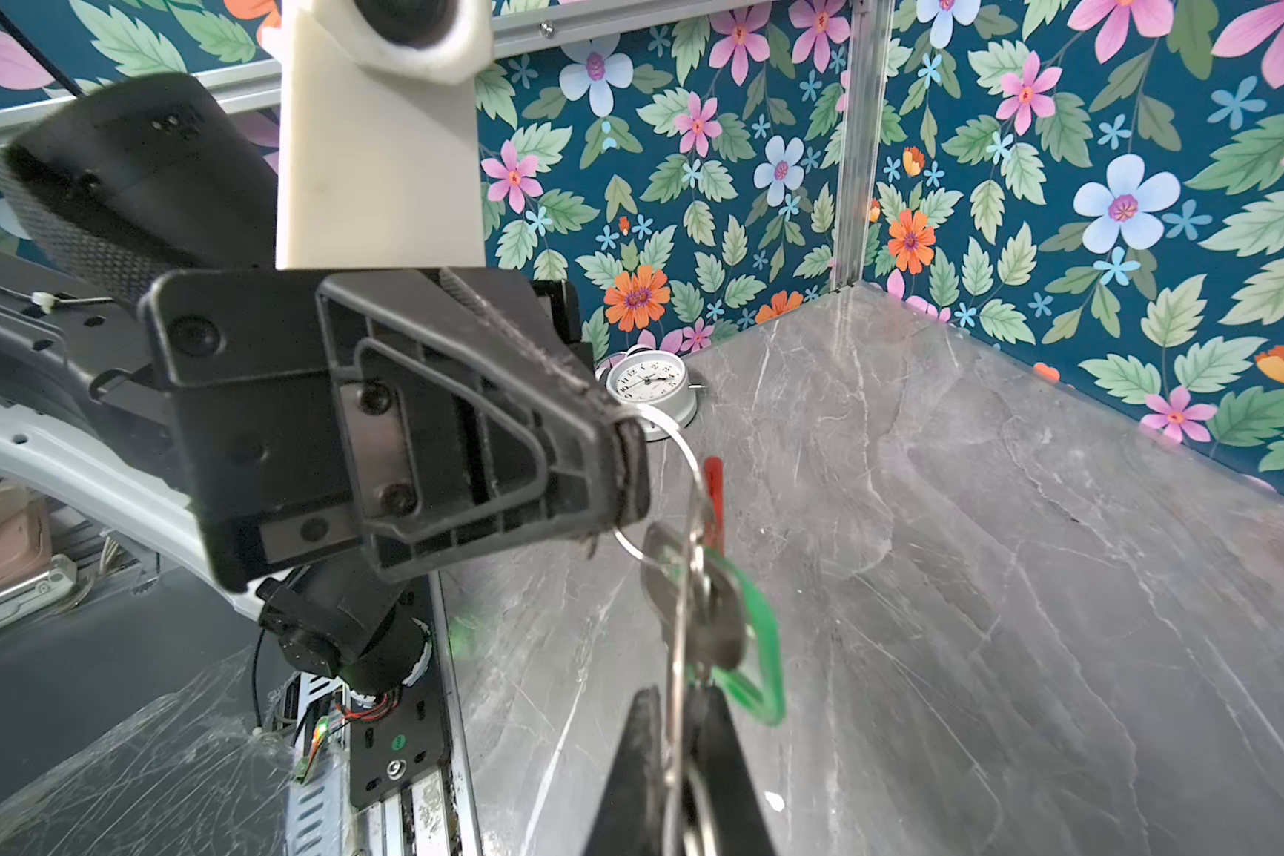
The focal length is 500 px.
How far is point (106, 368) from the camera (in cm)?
19.4
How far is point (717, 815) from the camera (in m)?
0.063
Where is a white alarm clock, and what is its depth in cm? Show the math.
Location: (647, 378)
Opposite edges: (615, 365), (696, 398)
Size in the image = sqrt((696 - 615)^2 + (398 - 365)^2) = 87 px
Physical size: about 11.5 cm
Distance from the camera = focal length * physical size / size in the image = 500 * 11.5 / 87 = 66.1 cm
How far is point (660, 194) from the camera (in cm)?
67.4
